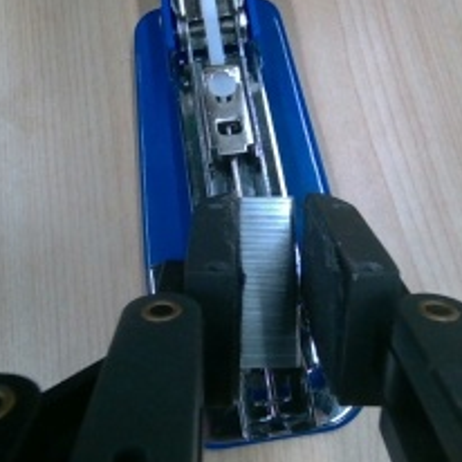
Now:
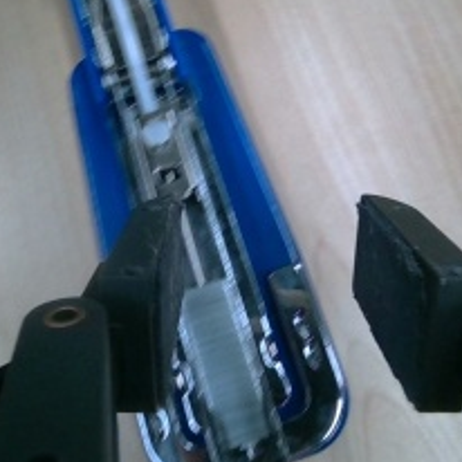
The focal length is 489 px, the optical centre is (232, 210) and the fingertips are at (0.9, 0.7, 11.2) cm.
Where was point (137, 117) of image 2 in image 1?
[203, 69]
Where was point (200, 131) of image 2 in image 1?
[261, 95]
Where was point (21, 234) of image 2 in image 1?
[64, 172]
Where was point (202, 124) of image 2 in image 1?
[264, 90]
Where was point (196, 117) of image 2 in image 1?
[259, 82]
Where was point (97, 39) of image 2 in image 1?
out of view
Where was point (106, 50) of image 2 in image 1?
[182, 0]
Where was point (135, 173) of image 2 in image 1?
[192, 124]
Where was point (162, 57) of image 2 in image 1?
[236, 14]
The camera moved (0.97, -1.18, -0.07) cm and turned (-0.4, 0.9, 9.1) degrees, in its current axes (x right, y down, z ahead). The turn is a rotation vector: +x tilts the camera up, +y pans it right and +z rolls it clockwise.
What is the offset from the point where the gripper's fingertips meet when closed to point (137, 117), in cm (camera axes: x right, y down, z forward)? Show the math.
Same point in image 1: (203, 69)
Lens distortion: small
Without the rotation = (203, 69) rotated by (0.4, -0.9, -9.1) degrees = (173, 72)
Disparity in y = 72 - 117 = -45 px
Pixels from centre = 72 - 210 = -138 px
Depth = (focal length × move down - pixels from centre × move ahead) / disparity = (489 × (-1.18) - (-138) × (-0.07)) / (-45) = (-577.02 - 9.66) / (-45) = -586.68 / (-45) = 13.0 cm
Right of the camera = (x - centre x) × depth / focal length = (137 - 232) × 13.0 / 489 = -2.5 cm
Down from the camera = (y - centre y) × depth / focal length = (117 - 210) × 13.0 / 489 = -2.5 cm
Offset = (right, down, depth) - fingertips = (-2.5, -2.5, 13.0) - (0.9, 0.7, 11.2) = (-3.4, -3.2, 1.8) cm
Between the fingers? no
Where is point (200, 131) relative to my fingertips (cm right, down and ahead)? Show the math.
Same point in image 1: (261, 95)
Lens distortion: small
Without the rotation = (261, 95) rotated by (0.4, -0.9, -9.1) degrees = (235, 89)
Disparity in y = 89 - 131 = -42 px
Pixels from centre = 89 - 210 = -121 px
Depth = (focal length × move down - pixels from centre × move ahead) / disparity = (489 × (-1.18) - (-121) × (-0.07)) / (-42) = (-577.02 - 8.47) / (-42) = -585.49 / (-42) = 13.9 cm
Right of the camera = (x - centre x) × depth / focal length = (200 - 232) × 13.9 / 489 = -0.9 cm
Down from the camera = (y - centre y) × depth / focal length = (131 - 210) × 13.9 / 489 = -2.2 cm
Offset = (right, down, depth) - fingertips = (-0.9, -2.2, 13.9) - (0.9, 0.7, 11.2) = (-1.8, -2.9, 2.7) cm
Between the fingers? no
